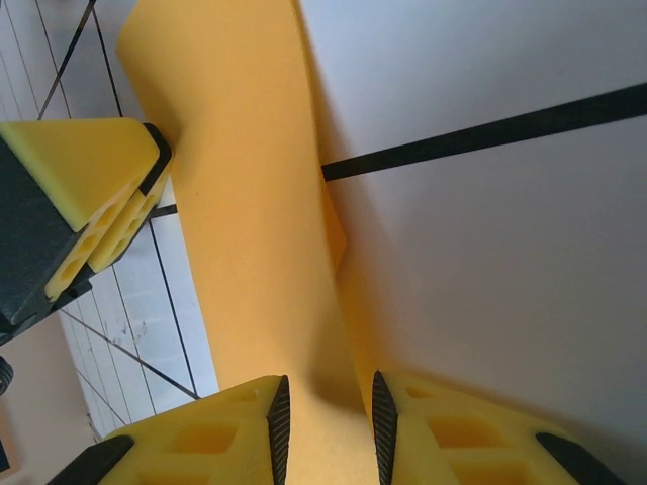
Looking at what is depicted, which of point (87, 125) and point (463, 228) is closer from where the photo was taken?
point (463, 228)

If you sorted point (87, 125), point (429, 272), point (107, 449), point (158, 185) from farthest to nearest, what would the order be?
point (158, 185)
point (87, 125)
point (429, 272)
point (107, 449)

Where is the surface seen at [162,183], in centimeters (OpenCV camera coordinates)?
(-6.5, -2.6, 16.1)

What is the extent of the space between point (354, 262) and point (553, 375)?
4.8cm

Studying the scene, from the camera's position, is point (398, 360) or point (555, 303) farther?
point (398, 360)

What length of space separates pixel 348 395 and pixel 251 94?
0.087 m

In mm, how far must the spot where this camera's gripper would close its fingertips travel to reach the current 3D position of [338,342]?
17

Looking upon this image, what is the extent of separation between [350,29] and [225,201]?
71mm

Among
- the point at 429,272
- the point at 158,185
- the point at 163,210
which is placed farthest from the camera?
the point at 163,210

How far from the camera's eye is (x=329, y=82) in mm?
89

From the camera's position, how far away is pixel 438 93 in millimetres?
71

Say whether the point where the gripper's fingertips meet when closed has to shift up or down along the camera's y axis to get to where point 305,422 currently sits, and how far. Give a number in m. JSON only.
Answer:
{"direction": "down", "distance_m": 0.021}

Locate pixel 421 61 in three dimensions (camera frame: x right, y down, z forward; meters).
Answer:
(0.018, -0.034, 0.072)

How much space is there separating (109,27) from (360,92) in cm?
15.0

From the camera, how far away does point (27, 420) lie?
1.956 ft

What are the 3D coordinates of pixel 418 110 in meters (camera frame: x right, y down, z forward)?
(0.018, -0.026, 0.075)

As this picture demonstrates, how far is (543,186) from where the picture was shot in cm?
6.2

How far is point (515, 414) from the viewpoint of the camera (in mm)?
67

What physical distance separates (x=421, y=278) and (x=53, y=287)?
0.113 meters

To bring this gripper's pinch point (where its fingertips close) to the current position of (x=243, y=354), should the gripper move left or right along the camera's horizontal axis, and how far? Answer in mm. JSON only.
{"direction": "left", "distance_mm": 33}

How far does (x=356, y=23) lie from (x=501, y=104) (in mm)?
35

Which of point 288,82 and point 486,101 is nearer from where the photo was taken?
point 486,101

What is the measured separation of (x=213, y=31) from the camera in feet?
0.381

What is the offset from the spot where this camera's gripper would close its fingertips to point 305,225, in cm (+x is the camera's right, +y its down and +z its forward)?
(-0.7, -4.0, 1.3)

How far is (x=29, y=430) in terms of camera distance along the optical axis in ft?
1.964

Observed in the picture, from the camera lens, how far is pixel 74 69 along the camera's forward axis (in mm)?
228

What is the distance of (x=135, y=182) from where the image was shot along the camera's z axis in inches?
5.02
